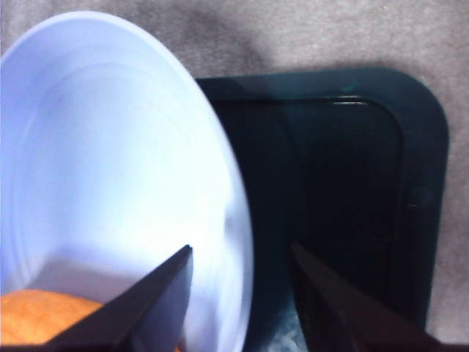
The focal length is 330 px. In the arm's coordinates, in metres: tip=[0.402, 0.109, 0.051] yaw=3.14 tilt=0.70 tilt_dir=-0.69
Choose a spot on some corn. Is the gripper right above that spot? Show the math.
Corn: pixel (37, 316)
Going straight down, the gripper lands at: (242, 254)
Offset right in the image ~ -0.097 m
Offset up in the image ~ -0.036 m
Image right, in the arm's axes = (cos(yaw), sin(yaw)) = (cos(3.14), sin(3.14)) = (-1.000, 0.002)
Image up, in the arm's axes = (-sin(yaw), cos(yaw)) = (-0.002, -1.000)
Move = offset right * image right + offset up * image up = -0.097 * (-1.000, 0.002) + (-0.036) * (-0.002, -1.000) = (0.097, 0.036) m
New position = tip + move = (0.402, 0.109) + (0.097, 0.036) = (0.499, 0.145) m
Length of the move = sqrt(0.097**2 + 0.036**2) = 0.103 m
Lined up (within 0.02 m)? 0.103 >= 0.02, so no
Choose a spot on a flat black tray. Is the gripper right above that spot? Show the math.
Flat black tray: pixel (352, 184)
Going straight down, the gripper lands at: (242, 254)
Offset right in the image ~ 0.036 m
Offset up in the image ~ 0.026 m
Image right, in the arm's axes = (cos(yaw), sin(yaw)) = (cos(3.14), sin(3.14)) = (-1.000, 0.002)
Image up, in the arm's axes = (-sin(yaw), cos(yaw)) = (-0.002, -1.000)
Move = offset right * image right + offset up * image up = 0.036 * (-1.000, 0.002) + 0.026 * (-0.002, -1.000) = (-0.036, -0.026) m
New position = tip + move = (0.402, 0.109) + (-0.036, -0.026) = (0.366, 0.083) m
Length of the move = sqrt((-0.036)**2 + (-0.026)**2) = 0.044 m
Lined up (within 0.02 m)? 0.044 >= 0.02, so no
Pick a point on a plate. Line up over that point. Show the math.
Plate: pixel (111, 147)
Going straight down, the gripper lands at: (242, 254)
Offset right in the image ~ -0.084 m
Offset up in the image ~ 0.046 m
Image right, in the arm's axes = (cos(yaw), sin(yaw)) = (cos(3.14), sin(3.14)) = (-1.000, 0.002)
Image up, in the arm's axes = (-sin(yaw), cos(yaw)) = (-0.002, -1.000)
Move = offset right * image right + offset up * image up = -0.084 * (-1.000, 0.002) + 0.046 * (-0.002, -1.000) = (0.084, -0.046) m
New position = tip + move = (0.402, 0.109) + (0.084, -0.046) = (0.486, 0.063) m
Length of the move = sqrt(0.084**2 + (-0.046)**2) = 0.096 m
Lined up to begin with (within 0.02 m)? 0.096 >= 0.02, so no
